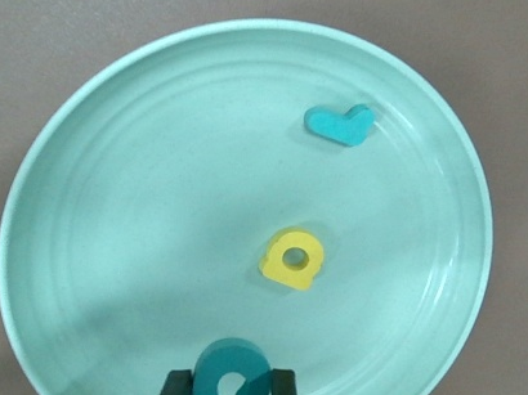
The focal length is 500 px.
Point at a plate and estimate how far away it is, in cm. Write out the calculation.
Pixel: (152, 191)
Opposite edges: (2, 227), (491, 236)
Apparent size = sqrt((491 - 2)^2 + (236 - 227)^2) = 489 px
Actual size: about 19.2 cm
Distance from the camera = focal length * actual size / apparent size = 500 * 19.2 / 489 = 19.6 cm
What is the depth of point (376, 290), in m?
0.233
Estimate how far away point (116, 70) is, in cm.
16.6
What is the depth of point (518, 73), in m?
0.223
